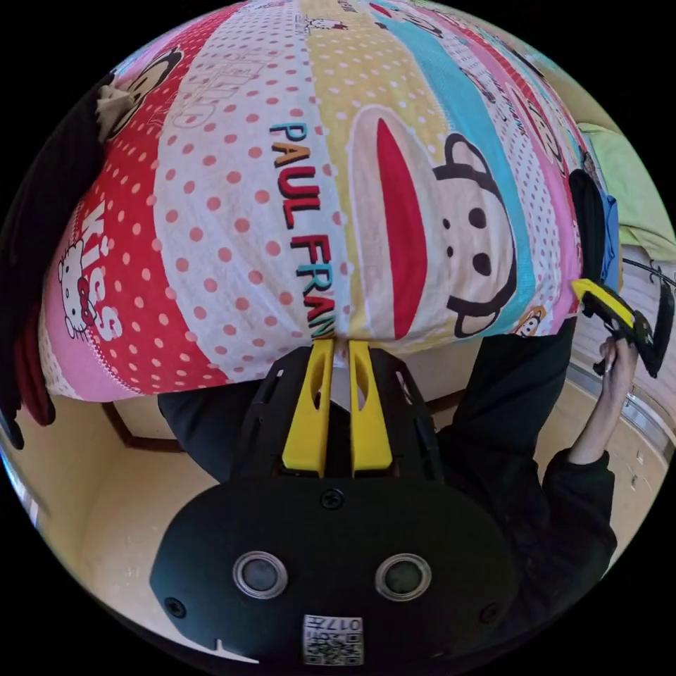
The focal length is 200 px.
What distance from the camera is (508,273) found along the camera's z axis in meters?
0.160

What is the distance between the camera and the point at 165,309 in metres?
0.106

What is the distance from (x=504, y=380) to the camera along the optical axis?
0.357m

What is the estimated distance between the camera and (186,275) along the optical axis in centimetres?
10.1

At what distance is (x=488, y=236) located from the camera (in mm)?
144

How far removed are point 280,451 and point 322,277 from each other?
0.105 metres

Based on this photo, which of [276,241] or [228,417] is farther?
[228,417]

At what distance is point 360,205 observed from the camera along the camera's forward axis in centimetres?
11.4

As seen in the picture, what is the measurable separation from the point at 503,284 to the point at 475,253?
0.056 m

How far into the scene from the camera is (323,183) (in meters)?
0.102

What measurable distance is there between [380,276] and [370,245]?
0.93 inches

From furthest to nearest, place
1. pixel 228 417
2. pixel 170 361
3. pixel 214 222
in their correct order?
pixel 228 417 → pixel 170 361 → pixel 214 222

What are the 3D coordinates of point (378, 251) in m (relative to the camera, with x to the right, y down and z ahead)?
(0.025, -0.065, 0.130)

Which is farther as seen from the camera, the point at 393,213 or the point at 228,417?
the point at 228,417

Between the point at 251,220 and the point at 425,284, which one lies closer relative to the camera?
the point at 251,220

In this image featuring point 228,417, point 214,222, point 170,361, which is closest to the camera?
point 214,222

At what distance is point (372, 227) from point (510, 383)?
1.475ft

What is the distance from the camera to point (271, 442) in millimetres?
65

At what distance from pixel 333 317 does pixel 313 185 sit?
0.093 m

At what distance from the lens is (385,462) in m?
0.061

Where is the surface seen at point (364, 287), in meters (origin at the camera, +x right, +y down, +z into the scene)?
(0.016, -0.041, 0.140)

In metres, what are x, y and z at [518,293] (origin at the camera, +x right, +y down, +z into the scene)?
(0.202, -0.059, 0.171)

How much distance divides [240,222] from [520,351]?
1.780 feet
